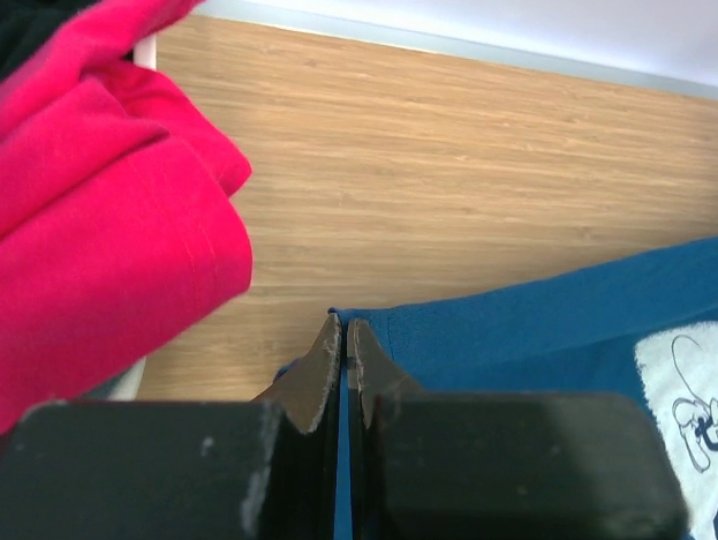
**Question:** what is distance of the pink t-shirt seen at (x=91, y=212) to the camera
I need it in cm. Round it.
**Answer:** 13

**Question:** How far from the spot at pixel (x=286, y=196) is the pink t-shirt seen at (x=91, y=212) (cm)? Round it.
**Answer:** 17

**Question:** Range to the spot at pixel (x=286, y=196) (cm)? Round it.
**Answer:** 30

